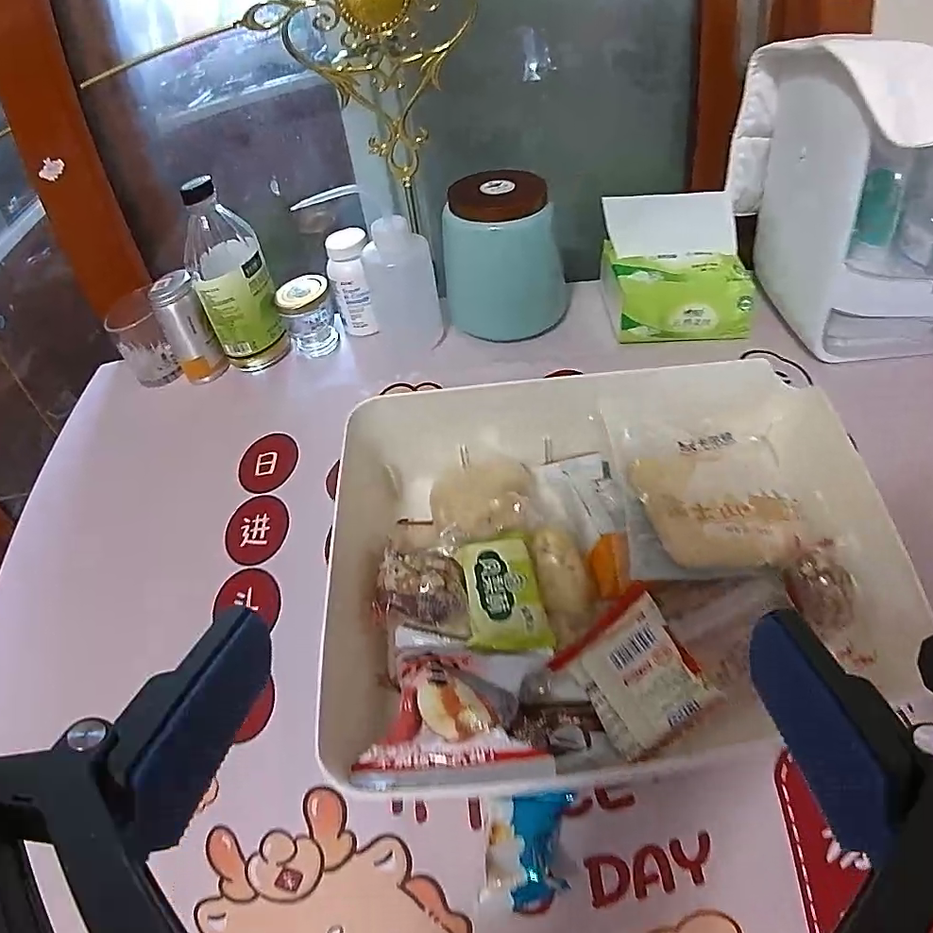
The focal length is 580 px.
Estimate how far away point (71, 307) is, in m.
1.335
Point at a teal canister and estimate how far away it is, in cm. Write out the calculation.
Location: (504, 258)
Endpoints: (443, 267), (557, 245)
Span in pixels = sqrt((557 - 443)^2 + (267 - 245)^2) = 116 px
Physical span ≈ 10.2 cm
Distance = focal length * physical span / span in pixels = 580 * 10.2 / 116 = 51.0 cm
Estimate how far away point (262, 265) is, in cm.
49.0
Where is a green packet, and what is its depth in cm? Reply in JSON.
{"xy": [501, 593], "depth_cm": 31.7}
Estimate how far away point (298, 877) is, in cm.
25.1
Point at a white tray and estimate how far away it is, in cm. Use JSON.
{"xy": [874, 508], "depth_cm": 28.9}
